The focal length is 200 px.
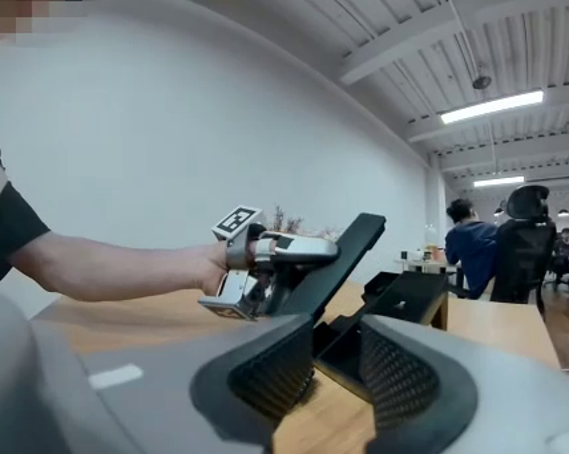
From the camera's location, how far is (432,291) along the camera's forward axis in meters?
0.21

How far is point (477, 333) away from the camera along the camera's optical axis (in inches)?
8.09

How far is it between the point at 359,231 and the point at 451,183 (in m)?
5.73

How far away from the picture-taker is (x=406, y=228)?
2831mm

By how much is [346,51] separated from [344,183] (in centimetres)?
153.9

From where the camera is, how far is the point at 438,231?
3.23 metres

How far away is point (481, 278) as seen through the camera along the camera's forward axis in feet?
2.52

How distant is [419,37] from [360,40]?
2.175ft

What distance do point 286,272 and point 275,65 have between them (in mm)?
2014

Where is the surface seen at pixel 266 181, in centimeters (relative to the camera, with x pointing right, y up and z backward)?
(-14.7, 35.8, -158.4)

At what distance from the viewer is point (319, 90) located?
6.036 ft

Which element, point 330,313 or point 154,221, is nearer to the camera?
point 330,313

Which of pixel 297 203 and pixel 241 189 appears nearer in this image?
pixel 241 189

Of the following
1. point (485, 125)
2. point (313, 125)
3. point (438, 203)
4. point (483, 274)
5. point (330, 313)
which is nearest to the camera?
point (330, 313)

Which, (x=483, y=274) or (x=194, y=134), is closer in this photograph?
(x=483, y=274)

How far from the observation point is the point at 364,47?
1.53 metres

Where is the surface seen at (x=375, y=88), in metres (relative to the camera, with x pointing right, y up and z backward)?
(1.133, 1.891, -2.158)

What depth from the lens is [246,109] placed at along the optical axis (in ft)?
4.82

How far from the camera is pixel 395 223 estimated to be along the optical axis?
2.64 m

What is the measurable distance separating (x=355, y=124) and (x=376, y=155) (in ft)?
1.77

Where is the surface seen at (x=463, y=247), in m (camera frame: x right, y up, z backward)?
(1.056, -0.140, -0.900)

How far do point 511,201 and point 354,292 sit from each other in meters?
0.93

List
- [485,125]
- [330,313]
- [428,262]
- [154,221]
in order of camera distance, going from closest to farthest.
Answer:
1. [330,313]
2. [154,221]
3. [428,262]
4. [485,125]
